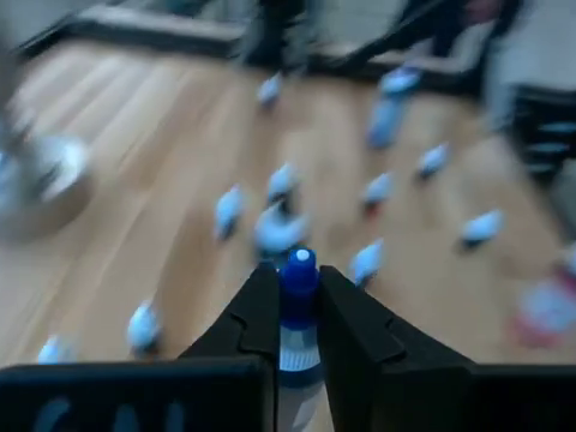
How far does the camera sit from pixel 432,43?
About 73.3 cm.

What is the depth value of the blue-capped food coloring bottle at 298,288?
About 9.6 cm.

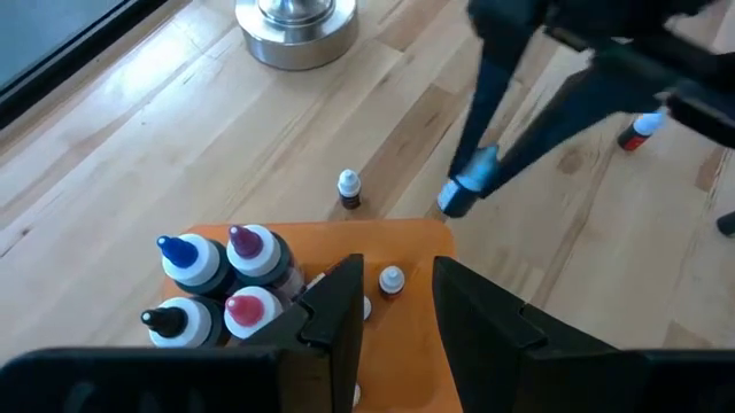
How far does the camera sit from pixel 532,205?
About 32.9 cm.

What is the depth value of pixel 439,289?
About 9.8 cm.

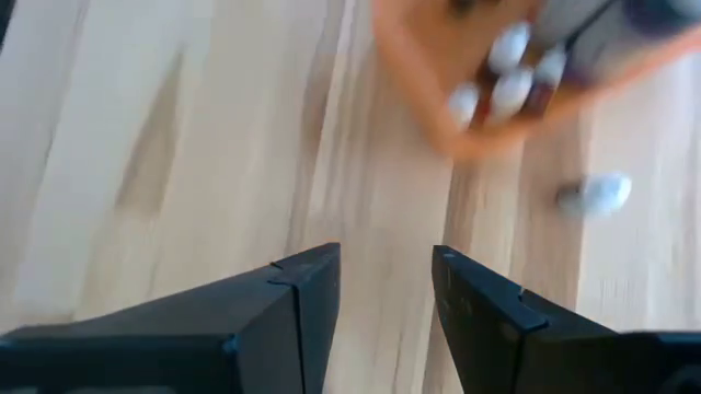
How far does the camera sit from pixel 393,154?
About 22.5 cm.

What is the depth value of pixel 565,43?
About 21.6 cm.

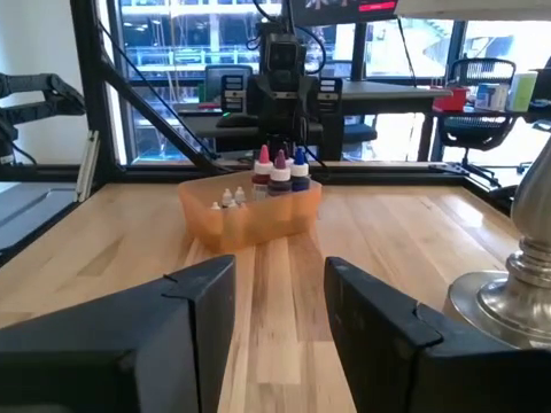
How far does the camera sit from pixel 449,111?
About 245.1 cm.

What is the depth value of the orange bin at 248,225?
About 49.4 cm.

